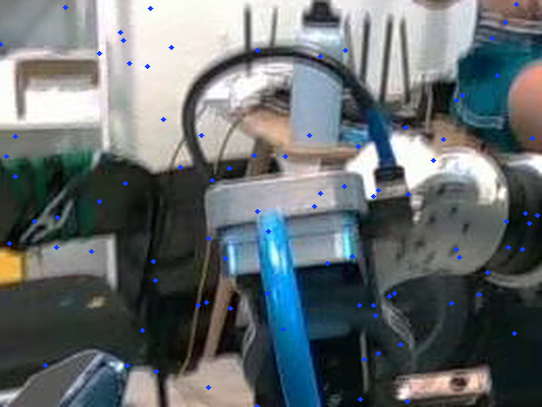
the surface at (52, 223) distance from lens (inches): 52.1
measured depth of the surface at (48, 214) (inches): 51.6
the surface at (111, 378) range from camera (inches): 4.1
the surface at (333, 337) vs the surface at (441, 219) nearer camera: surface at (333, 337)
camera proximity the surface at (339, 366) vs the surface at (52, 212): surface at (339, 366)
